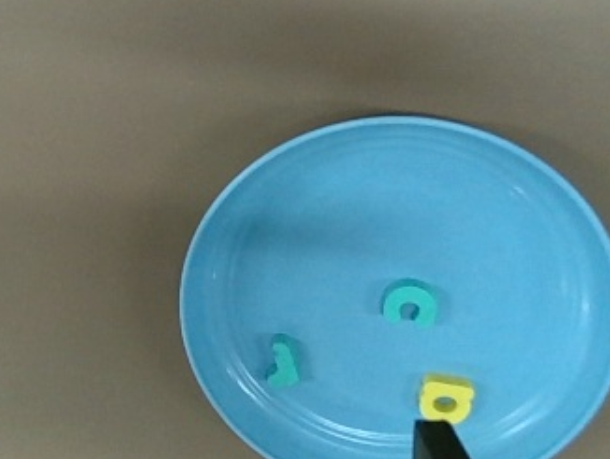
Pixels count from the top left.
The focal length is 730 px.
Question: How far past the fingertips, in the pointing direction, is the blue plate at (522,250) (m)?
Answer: 0.165 m

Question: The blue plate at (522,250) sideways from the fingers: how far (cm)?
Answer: 13.5 cm right

